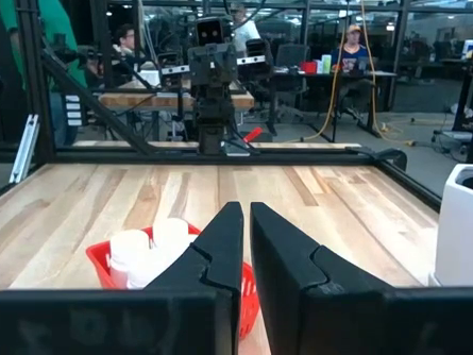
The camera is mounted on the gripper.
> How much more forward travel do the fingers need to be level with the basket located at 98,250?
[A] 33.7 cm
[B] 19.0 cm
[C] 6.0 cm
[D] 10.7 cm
[B]
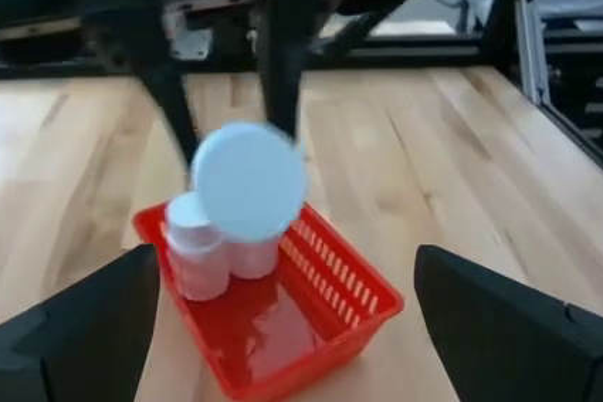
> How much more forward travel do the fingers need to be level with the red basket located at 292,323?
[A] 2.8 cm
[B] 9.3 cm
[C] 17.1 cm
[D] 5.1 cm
[C]
